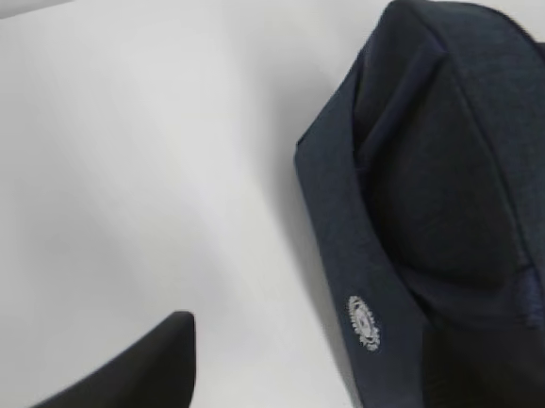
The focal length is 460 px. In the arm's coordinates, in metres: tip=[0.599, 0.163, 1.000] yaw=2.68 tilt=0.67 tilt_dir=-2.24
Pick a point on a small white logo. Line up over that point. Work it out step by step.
Small white logo: pixel (361, 316)
Spot straight below the gripper: (254, 346)
Error right in the image: about 0.062 m
Error up in the image: about 0.019 m
Image right, in the arm's axes = (cos(yaw), sin(yaw)) = (cos(2.68), sin(2.68)) = (-0.895, 0.445)
Image up, in the arm's axes = (-sin(yaw), cos(yaw)) = (-0.445, -0.895)
Move = error right * image right + error up * image up = 0.062 * (-0.895, 0.445) + 0.019 * (-0.445, -0.895) = (-0.064, 0.011) m
Target = tip + move = (0.599, 0.163) + (-0.064, 0.011) = (0.535, 0.174) m
Distance to move = sqrt((-0.064)^2 + 0.011^2) = 0.065 m
Already lined up (within 0.02 m)? 0.065 >= 0.02, so no
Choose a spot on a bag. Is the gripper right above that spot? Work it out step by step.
Bag: pixel (449, 164)
Spot straight below the gripper: (254, 346)
Error right in the image: about 0.074 m
Error up in the image: about 0.079 m
Image right, in the arm's axes = (cos(yaw), sin(yaw)) = (cos(2.68), sin(2.68)) = (-0.895, 0.445)
Image up, in the arm's axes = (-sin(yaw), cos(yaw)) = (-0.445, -0.895)
Move = error right * image right + error up * image up = 0.074 * (-0.895, 0.445) + 0.079 * (-0.445, -0.895) = (-0.101, -0.038) m
Target = tip + move = (0.599, 0.163) + (-0.101, -0.038) = (0.498, 0.125) m
Distance to move = sqrt((-0.101)^2 + (-0.038)^2) = 0.108 m
Lined up (within 0.02 m)? 0.108 >= 0.02, so no
